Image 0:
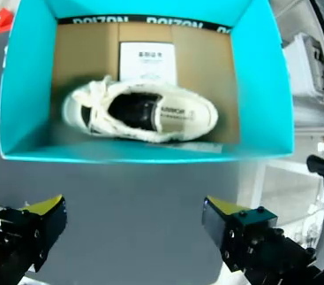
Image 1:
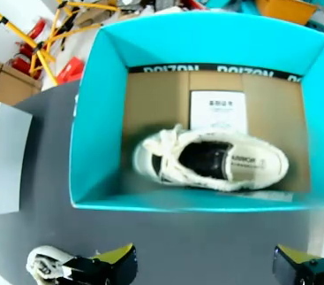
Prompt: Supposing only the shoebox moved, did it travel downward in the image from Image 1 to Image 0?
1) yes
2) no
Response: 2

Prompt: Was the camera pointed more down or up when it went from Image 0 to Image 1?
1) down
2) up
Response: 2

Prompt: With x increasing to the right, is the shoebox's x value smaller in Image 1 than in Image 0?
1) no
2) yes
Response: 1

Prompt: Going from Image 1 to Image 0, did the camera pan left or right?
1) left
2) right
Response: 2

